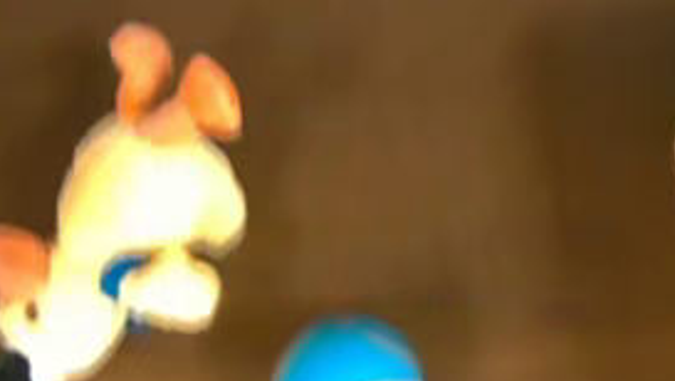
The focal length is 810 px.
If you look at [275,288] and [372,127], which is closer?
[275,288]

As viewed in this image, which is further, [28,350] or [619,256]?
[619,256]

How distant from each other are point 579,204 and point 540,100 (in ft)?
0.200

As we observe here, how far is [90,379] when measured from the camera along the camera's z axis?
1.205 ft

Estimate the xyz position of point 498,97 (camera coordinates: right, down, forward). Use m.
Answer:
(0.084, -0.048, 0.411)

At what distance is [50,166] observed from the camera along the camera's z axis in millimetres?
417

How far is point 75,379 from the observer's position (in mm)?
368

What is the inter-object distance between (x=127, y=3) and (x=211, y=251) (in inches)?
6.41

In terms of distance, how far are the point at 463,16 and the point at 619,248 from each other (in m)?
0.154

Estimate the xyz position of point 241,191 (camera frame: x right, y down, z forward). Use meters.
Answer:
(-0.045, 0.000, 0.400)

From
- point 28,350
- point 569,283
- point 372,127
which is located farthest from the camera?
point 372,127

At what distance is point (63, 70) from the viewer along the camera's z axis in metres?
0.443

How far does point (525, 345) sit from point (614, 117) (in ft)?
0.421

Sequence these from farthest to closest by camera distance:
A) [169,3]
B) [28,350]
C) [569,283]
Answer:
[169,3]
[569,283]
[28,350]

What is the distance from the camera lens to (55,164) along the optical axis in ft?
1.370

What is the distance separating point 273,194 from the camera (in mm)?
399

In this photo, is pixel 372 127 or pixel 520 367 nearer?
pixel 520 367

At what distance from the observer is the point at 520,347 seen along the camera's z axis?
35.4 centimetres

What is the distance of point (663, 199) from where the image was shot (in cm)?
37.8

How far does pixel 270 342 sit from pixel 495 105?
0.530 ft

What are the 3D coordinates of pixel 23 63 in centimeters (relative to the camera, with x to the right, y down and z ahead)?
(-16.7, -6.9, 44.7)

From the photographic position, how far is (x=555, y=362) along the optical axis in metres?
0.350
